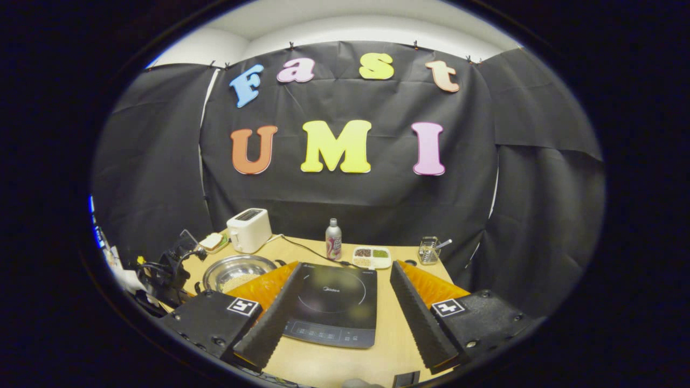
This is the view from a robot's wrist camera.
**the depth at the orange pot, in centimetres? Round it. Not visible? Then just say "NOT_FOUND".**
NOT_FOUND

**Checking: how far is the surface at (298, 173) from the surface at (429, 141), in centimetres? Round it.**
69

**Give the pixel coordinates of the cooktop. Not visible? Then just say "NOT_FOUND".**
(334, 302)

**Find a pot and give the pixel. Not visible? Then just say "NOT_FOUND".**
(237, 271)

